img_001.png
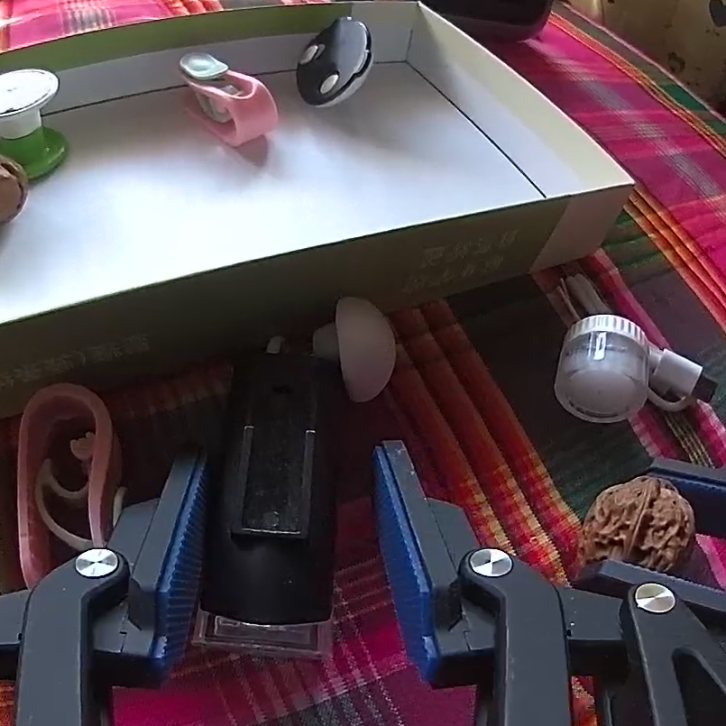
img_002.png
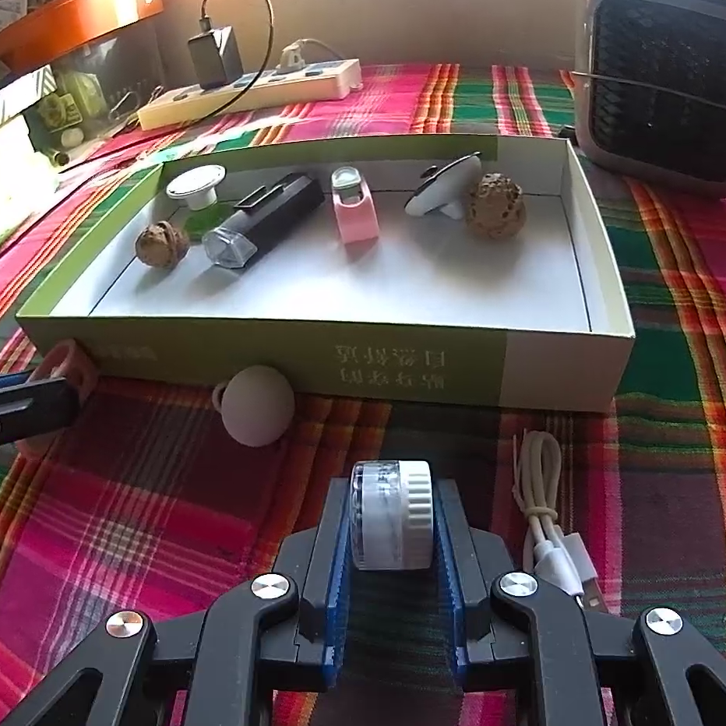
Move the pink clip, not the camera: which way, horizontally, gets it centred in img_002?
right
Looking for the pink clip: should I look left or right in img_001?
left
